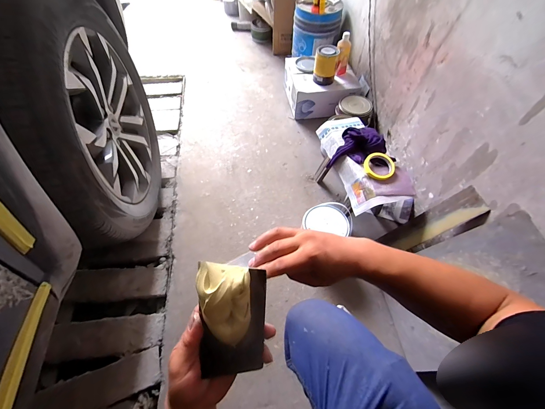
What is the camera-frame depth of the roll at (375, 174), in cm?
82.7
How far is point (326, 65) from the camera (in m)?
1.169
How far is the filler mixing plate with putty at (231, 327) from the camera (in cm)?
27.2
